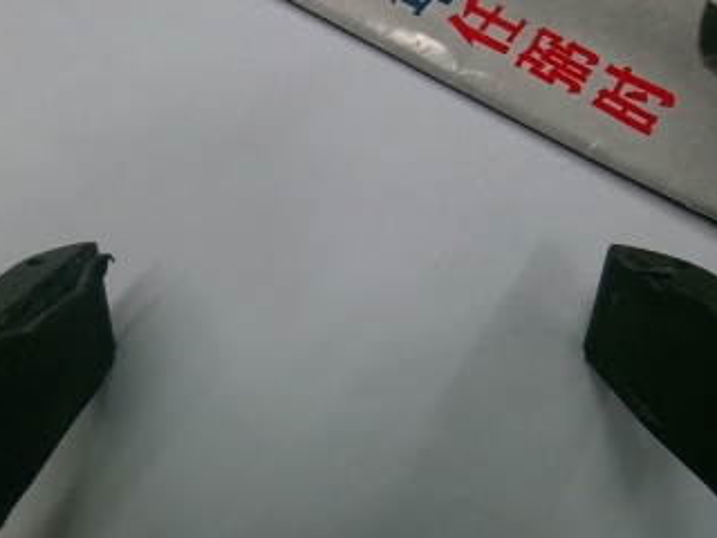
- how far away is the point at (276, 285) from the camera in this shot
A rough figure will do. Spell it out.
- ten centimetres
- whats closer to the camera the point at (175, 28) or the point at (637, 458)
- the point at (637, 458)
- How far back from the lens is the point at (330, 52)? A rough figure will do. Spell it out.
- thirteen centimetres
- Depth of the point at (451, 30) from the viewer? A rough figure will do. Spell it out.
- thirteen centimetres
